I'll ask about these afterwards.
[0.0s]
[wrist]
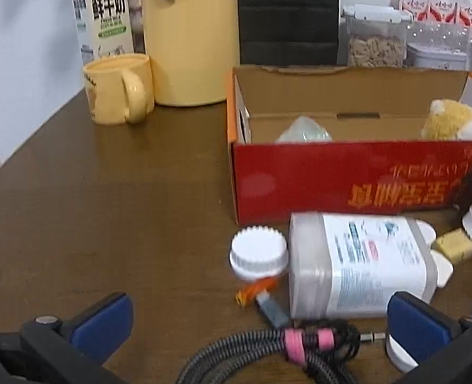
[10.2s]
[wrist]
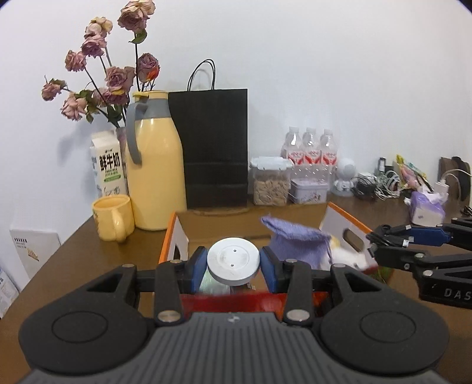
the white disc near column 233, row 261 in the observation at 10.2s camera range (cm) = 13.3
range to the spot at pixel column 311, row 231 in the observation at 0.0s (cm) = 23.1
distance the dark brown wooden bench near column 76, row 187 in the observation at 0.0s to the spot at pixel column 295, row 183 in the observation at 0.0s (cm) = 22.5
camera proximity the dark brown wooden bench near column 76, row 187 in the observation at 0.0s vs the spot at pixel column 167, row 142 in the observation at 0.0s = dark brown wooden bench near column 76, row 187 in the observation at 0.0s
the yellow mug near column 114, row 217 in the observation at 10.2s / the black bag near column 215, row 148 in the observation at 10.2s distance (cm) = 32.0
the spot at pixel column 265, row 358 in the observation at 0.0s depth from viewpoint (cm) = 20.8
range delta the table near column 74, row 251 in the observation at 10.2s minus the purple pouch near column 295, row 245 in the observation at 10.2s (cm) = 7.4
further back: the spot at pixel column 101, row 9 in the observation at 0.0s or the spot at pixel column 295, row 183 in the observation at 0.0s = spot at pixel column 101, row 9 in the observation at 0.0s
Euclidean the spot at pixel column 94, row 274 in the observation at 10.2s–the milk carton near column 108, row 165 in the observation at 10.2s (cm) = 30.3
